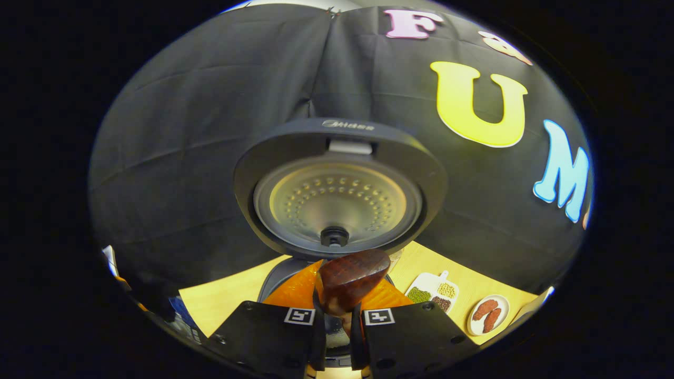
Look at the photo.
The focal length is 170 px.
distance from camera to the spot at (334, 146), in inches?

4.6

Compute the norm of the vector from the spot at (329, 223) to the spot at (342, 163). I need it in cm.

11.4

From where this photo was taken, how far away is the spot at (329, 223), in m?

0.223

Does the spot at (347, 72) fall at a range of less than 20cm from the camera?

No

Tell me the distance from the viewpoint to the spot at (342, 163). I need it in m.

0.137

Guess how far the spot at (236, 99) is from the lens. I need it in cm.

61.4

